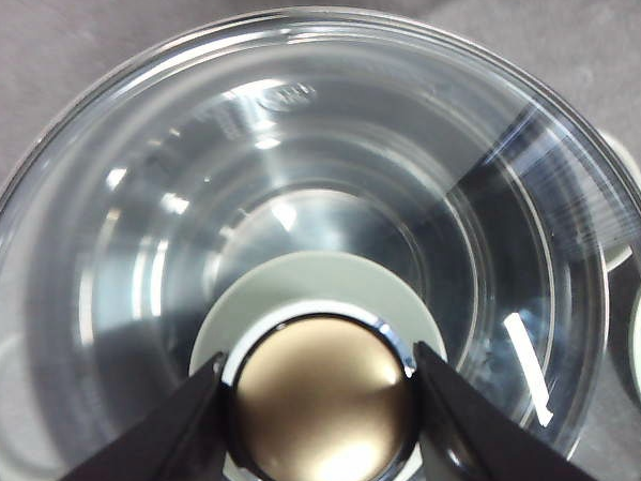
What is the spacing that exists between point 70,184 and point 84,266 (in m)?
0.038

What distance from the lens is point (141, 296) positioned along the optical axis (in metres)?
0.248

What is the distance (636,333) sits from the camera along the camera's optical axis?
13.13 inches

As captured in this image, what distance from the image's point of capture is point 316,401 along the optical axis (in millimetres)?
98

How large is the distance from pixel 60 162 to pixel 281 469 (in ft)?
0.481

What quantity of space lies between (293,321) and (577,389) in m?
0.151

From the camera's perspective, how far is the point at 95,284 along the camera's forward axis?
211 mm

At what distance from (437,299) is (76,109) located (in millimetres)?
214

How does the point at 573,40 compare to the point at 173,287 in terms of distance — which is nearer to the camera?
the point at 173,287

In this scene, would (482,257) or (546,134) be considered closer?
(546,134)

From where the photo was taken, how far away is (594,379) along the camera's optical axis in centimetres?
19.9

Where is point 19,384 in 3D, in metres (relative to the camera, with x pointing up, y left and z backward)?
(-0.052, 0.109, -0.179)

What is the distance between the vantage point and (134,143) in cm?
18.6

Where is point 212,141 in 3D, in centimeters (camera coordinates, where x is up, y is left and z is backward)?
(4.2, 4.6, -20.9)

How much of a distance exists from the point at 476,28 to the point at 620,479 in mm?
334

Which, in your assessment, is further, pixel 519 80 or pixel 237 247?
pixel 237 247

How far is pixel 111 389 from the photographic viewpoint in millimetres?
217

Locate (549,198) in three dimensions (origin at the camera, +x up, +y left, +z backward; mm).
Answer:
(17, -96, -203)

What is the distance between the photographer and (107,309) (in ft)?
0.726

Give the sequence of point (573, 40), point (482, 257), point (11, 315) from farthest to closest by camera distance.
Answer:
point (573, 40)
point (482, 257)
point (11, 315)

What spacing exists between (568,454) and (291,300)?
0.148m

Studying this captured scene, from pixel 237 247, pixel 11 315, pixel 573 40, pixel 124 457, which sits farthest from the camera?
pixel 573 40

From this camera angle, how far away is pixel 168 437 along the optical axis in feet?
0.262
